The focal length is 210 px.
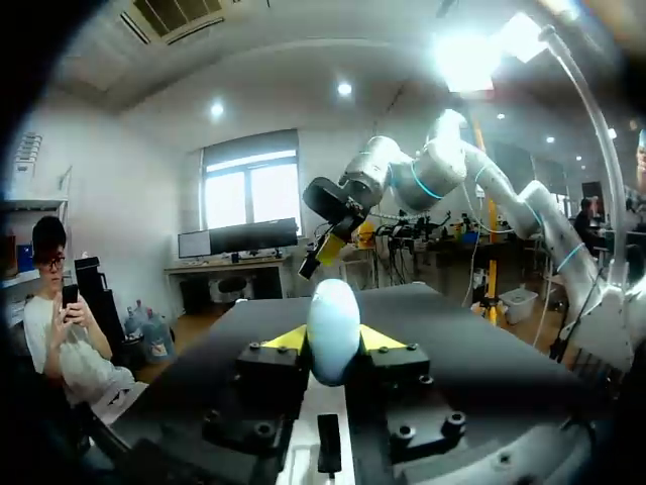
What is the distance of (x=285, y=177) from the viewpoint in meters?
2.83

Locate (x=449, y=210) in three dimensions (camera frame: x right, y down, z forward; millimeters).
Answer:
(1601, -495, 2561)

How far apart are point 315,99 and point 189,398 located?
280.0 cm

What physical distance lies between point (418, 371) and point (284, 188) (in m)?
2.99

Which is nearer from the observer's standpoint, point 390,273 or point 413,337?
point 413,337

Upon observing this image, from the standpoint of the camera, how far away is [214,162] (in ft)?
8.83

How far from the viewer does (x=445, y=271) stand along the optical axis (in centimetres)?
145.2

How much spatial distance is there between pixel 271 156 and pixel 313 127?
2.418ft

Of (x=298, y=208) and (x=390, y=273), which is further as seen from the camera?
(x=298, y=208)

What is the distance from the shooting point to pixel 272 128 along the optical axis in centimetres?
258.5

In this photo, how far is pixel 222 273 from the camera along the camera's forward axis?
8.560ft

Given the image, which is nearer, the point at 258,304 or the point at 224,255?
the point at 258,304

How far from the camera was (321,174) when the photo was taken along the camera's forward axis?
2781 millimetres

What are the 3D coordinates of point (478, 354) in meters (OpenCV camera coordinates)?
(0.246, 0.180, 0.260)

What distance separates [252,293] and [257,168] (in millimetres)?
1768

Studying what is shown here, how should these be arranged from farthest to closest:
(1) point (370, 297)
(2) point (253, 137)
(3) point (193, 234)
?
(2) point (253, 137), (3) point (193, 234), (1) point (370, 297)

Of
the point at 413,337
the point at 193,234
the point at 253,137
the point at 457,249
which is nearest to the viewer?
the point at 413,337

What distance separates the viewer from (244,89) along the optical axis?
169.3cm

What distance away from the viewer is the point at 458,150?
356mm

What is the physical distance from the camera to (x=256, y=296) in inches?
88.01

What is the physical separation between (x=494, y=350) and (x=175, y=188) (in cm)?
348.8

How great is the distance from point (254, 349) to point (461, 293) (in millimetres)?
1787

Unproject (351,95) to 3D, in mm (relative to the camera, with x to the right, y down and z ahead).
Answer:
(237, -1858, 2121)
